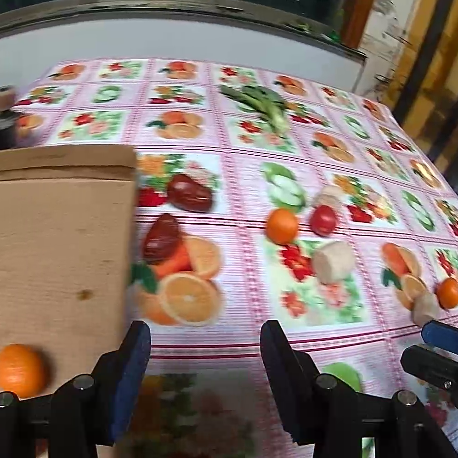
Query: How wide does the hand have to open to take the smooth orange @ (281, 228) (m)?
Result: The span of the smooth orange @ (281, 228) from edge to edge is 0.029 m.
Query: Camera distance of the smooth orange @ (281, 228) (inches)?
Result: Along the camera's viewing axis, the smooth orange @ (281, 228) is 9.4 in out.
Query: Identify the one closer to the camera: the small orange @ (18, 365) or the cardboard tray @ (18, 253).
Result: Of the two, the small orange @ (18, 365) and the cardboard tray @ (18, 253), the one nearest the camera is the small orange.
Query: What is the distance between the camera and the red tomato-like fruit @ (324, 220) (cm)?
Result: From where the picture was taken, the red tomato-like fruit @ (324, 220) is about 25.6 cm away.
